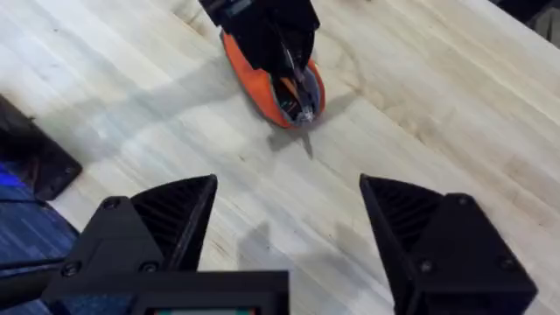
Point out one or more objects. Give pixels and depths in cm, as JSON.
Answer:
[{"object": "bag", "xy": [262, 83], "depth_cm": 46.1}]

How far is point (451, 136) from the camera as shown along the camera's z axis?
0.540 m

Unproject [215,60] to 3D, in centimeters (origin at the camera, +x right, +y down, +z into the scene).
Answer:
(-11.8, -15.9, 54.9)

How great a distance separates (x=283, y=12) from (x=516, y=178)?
0.479 m

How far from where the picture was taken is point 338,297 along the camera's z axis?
47.7 cm

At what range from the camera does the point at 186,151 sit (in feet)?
1.684

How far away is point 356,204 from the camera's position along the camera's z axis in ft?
1.668

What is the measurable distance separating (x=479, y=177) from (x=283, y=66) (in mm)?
389

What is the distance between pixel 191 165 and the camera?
20.04 inches

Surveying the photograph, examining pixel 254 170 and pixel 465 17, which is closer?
pixel 254 170

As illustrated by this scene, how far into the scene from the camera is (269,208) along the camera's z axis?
501 millimetres

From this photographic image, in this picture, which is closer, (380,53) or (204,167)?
(204,167)

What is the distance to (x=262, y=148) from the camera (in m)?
0.520

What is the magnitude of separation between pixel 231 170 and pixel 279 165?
3.04 inches

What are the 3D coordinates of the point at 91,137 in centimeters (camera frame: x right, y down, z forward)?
(-30.8, -2.4, 51.1)

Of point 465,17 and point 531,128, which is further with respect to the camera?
point 465,17

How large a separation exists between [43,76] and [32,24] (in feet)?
0.330

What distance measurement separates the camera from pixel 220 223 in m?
0.492
